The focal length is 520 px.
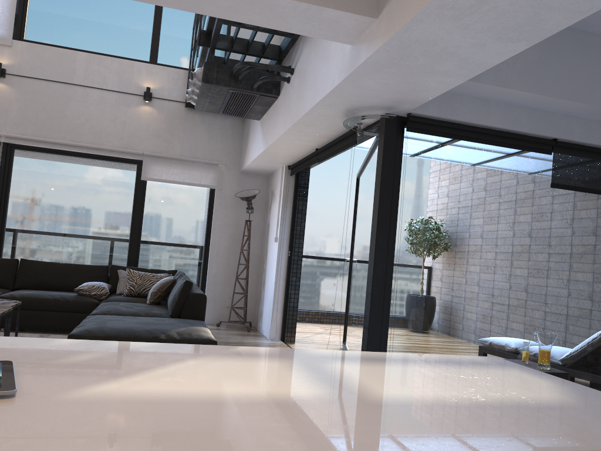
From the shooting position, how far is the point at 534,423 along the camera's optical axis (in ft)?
3.24

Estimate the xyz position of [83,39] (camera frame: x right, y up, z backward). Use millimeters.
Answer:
(-2749, 2449, -6579)

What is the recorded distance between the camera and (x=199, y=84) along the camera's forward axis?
16.3 ft

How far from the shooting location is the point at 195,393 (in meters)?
0.99

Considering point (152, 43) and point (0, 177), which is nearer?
point (0, 177)

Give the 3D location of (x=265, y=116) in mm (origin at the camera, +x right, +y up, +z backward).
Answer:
(-368, 1231, -5480)

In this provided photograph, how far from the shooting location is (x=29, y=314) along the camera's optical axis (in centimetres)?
517

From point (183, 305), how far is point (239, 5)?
2.78 meters

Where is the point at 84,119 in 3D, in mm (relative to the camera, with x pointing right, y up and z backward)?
(-2701, 1423, -6499)

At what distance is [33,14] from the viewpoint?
643 centimetres

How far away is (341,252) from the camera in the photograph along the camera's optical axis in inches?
1742

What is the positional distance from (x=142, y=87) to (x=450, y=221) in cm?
459

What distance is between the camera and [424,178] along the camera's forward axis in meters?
3.79

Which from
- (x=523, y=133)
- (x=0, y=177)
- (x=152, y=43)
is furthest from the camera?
(x=152, y=43)

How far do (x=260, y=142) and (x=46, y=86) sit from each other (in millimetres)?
2914

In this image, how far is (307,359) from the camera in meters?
1.42

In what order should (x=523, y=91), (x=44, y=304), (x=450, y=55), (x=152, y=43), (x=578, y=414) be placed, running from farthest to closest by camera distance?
(x=152, y=43)
(x=44, y=304)
(x=523, y=91)
(x=450, y=55)
(x=578, y=414)

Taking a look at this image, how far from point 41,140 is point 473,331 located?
5402 mm

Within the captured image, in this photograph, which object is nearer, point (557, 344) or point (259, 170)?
point (557, 344)

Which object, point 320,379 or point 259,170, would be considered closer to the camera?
point 320,379

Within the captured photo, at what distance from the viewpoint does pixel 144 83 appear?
22.0 ft

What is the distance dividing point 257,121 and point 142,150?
5.59 feet

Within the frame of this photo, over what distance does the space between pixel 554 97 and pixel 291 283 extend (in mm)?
3498
